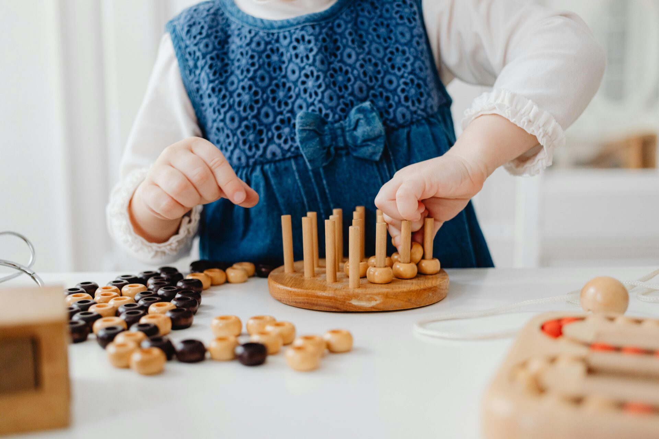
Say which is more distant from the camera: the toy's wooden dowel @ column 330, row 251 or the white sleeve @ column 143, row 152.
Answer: Probably the white sleeve.
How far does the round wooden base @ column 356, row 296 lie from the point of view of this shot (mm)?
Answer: The camera is 585 mm from the round wooden base @ column 356, row 296.
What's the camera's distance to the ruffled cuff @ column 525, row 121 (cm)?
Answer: Roughly 68.5 cm from the viewpoint.
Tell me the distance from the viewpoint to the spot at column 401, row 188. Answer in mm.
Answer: Its depth is about 620 mm.
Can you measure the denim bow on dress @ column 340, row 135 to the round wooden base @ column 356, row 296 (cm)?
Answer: Close to 23.3 cm.
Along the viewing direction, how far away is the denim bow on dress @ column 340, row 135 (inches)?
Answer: Close to 30.5 in.
